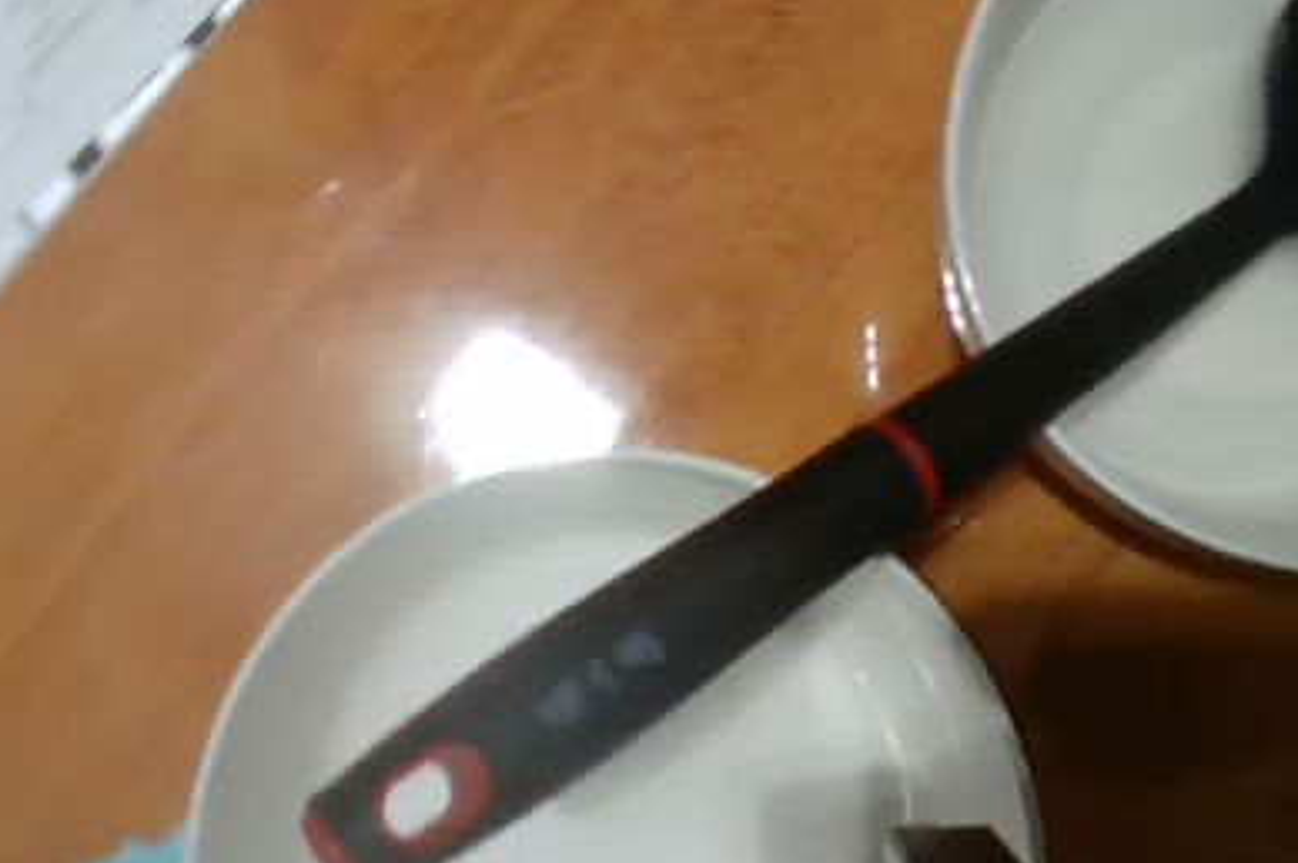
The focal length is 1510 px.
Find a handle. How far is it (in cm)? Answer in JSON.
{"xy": [640, 643], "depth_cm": 25.7}
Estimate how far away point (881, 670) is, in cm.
36.4
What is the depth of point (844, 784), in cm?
38.6
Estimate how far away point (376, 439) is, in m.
0.40
